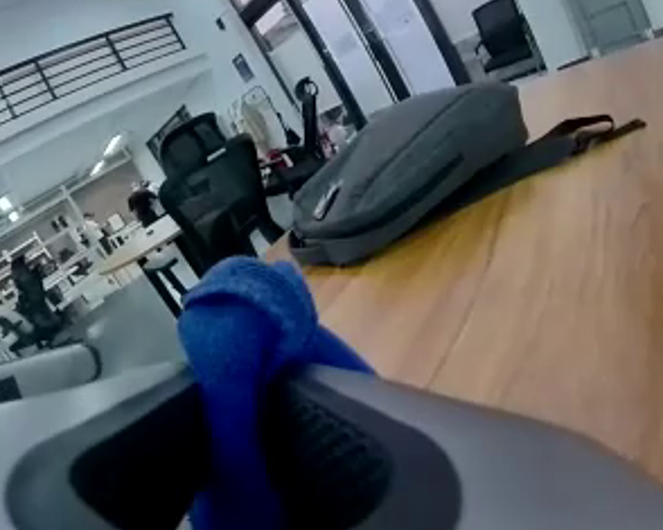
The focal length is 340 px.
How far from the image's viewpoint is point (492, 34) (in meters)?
3.056

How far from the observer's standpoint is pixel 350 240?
54.4cm

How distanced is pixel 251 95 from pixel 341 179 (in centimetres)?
536.6

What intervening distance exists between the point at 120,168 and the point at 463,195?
6331mm

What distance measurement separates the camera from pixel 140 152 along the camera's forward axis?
5.389m

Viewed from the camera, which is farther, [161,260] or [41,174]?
[41,174]

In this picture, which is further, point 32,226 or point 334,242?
point 32,226

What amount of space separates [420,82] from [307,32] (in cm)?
177.0

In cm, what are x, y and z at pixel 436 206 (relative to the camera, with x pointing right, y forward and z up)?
(17.6, 57.8, 9.2)

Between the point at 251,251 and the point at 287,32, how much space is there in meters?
4.633

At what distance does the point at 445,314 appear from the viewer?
1.282 ft

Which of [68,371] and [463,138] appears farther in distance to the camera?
[463,138]

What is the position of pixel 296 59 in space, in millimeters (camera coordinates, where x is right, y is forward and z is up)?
(-410, 4726, 3167)

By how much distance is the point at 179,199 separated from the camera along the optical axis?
1.130 m

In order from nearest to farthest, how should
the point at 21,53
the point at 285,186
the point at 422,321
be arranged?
the point at 422,321 < the point at 285,186 < the point at 21,53

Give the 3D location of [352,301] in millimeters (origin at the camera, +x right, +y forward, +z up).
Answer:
(30, 492, -50)

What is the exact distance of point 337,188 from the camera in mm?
633

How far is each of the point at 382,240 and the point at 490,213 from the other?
16.5 centimetres

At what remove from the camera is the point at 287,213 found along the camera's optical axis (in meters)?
3.693

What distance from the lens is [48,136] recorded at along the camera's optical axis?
3414 millimetres

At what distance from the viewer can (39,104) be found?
3.298m

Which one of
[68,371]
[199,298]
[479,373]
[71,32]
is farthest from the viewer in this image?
[71,32]

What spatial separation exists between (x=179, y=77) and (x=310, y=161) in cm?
391.5
